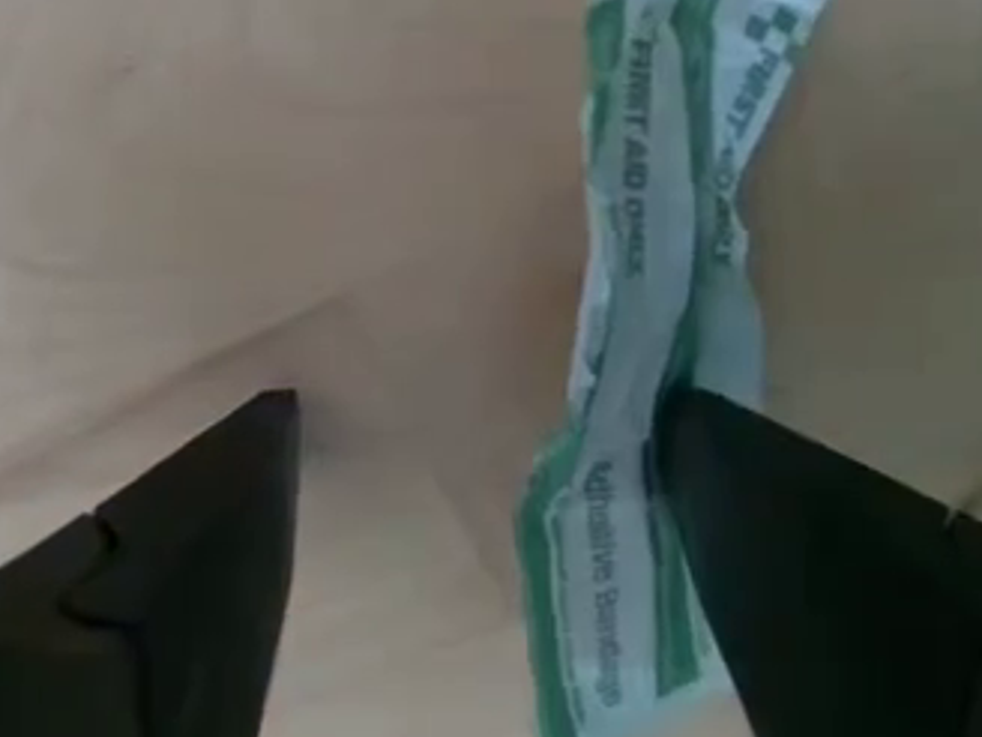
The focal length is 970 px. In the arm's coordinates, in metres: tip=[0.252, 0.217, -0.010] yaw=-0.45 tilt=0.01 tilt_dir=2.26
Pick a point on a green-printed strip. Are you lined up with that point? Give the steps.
Green-printed strip: at (645, 349)
Going straight down, the gripper lands at: (481, 422)
Offset right in the picture ≈ 0.015 m
Offset up in the picture ≈ 0.014 m
Picture right, in the arm's axes = (cos(yaw), sin(yaw)) = (cos(-0.45), sin(-0.45)) = (0.900, -0.435)
Picture up, in the arm's axes = (-sin(yaw), cos(yaw)) = (0.435, 0.900)
Move = offset right * picture right + offset up * picture up = 0.015 * (0.900, -0.435) + 0.014 * (0.435, 0.900) = (0.020, 0.006) m
New position = tip + move = (0.252, 0.217) + (0.020, 0.006) = (0.272, 0.223) m
Distance to move = sqrt(0.020^2 + 0.006^2) = 0.021 m
Lined up (within 0.02 m)? 0.021 >= 0.02, so no
